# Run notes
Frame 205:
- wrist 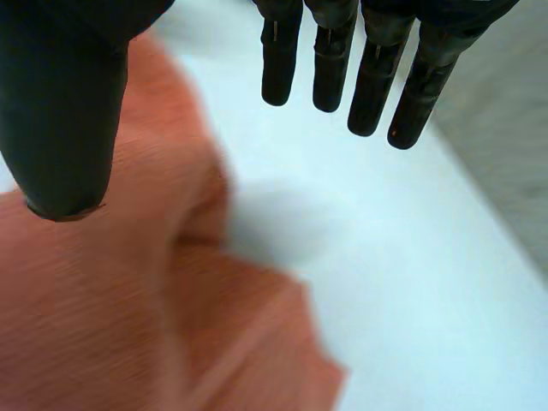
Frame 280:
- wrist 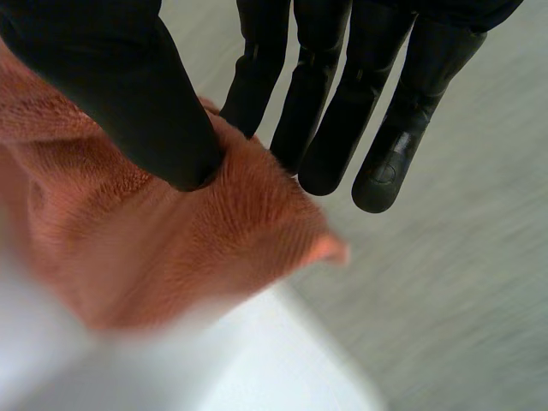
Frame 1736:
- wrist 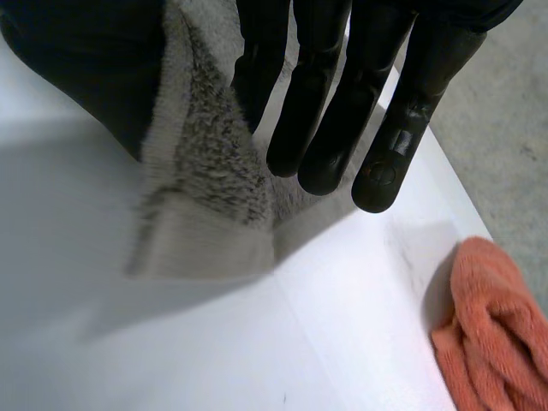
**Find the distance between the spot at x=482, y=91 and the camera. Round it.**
55 cm.

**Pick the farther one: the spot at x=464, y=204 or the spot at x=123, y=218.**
The spot at x=464, y=204.

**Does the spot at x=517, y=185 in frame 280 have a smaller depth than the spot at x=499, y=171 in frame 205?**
Yes.

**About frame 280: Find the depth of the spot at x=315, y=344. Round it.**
56 cm.

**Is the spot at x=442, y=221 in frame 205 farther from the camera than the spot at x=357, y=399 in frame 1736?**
Yes.

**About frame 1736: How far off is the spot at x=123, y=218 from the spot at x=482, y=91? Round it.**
61 cm.

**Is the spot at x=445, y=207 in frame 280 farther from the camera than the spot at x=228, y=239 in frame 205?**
Yes.

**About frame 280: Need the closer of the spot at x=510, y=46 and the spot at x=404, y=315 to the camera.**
The spot at x=510, y=46.

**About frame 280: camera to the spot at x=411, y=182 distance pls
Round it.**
53 cm.

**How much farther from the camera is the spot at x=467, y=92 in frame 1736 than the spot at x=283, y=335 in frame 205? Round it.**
32 cm.

